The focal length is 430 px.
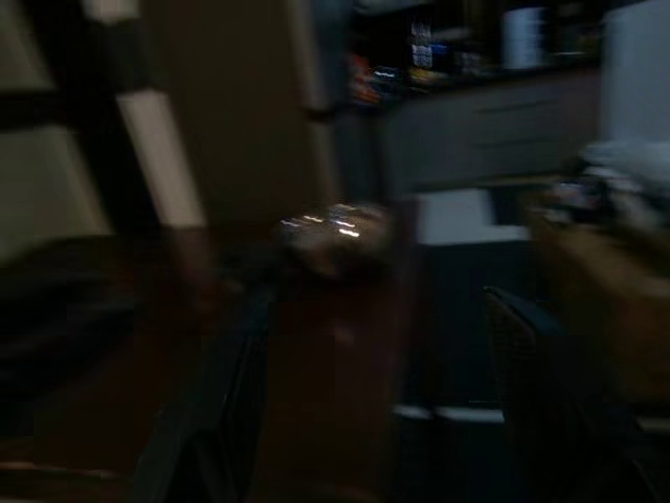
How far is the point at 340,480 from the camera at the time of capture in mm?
291

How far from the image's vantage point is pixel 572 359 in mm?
77

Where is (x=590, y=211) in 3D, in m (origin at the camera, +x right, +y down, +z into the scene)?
(0.793, -0.105, 1.304)

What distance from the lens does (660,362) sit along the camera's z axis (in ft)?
3.254

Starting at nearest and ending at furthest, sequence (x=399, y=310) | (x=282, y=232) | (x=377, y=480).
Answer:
(x=377, y=480) < (x=399, y=310) < (x=282, y=232)

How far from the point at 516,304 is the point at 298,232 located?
554 millimetres

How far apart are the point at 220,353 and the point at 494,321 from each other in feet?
0.209

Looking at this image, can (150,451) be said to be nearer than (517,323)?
Yes

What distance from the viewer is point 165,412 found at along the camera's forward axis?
7.0cm

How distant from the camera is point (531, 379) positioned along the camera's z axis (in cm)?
8.3

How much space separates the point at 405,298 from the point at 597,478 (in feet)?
1.444

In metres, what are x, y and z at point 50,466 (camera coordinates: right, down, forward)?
(-0.240, 0.187, 0.356)

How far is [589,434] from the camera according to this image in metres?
0.066

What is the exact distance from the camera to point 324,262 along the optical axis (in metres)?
0.538

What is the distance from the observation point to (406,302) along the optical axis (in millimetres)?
496

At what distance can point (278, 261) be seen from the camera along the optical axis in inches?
22.47

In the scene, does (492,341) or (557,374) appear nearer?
(557,374)

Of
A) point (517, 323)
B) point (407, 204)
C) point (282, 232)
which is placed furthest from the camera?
point (407, 204)

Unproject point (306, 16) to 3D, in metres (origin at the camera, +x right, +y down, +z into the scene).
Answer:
(-0.078, -0.624, 1.151)

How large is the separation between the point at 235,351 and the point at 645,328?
3.800 ft

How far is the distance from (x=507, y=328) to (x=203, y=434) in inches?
2.62

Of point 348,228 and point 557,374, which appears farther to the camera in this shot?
point 348,228

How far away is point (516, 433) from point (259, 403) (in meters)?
0.054
